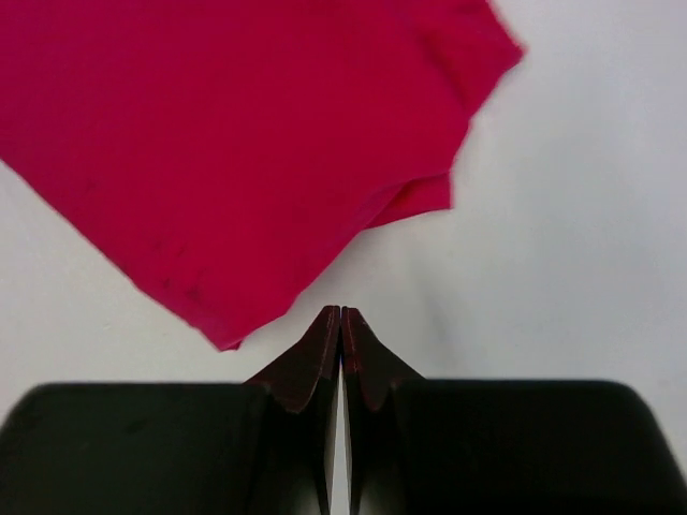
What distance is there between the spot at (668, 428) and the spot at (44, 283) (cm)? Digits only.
42.7
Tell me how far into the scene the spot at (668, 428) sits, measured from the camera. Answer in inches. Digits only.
11.5
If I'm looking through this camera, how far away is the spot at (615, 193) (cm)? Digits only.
25.8
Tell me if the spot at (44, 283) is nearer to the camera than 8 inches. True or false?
false
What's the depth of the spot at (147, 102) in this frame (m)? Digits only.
0.210
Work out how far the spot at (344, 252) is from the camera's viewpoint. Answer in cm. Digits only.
26.2
